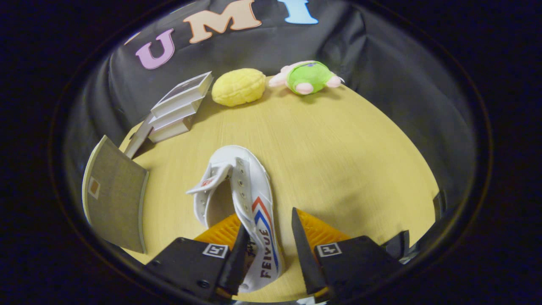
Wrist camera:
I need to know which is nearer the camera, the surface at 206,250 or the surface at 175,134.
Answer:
The surface at 206,250, I think.
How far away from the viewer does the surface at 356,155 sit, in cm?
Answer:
23.0 cm from the camera.
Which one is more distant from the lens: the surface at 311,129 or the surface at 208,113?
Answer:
The surface at 208,113 is the more distant one.
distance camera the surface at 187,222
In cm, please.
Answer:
It's roughly 17.1 cm from the lens.
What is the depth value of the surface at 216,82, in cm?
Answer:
It's roughly 33.7 cm from the lens.
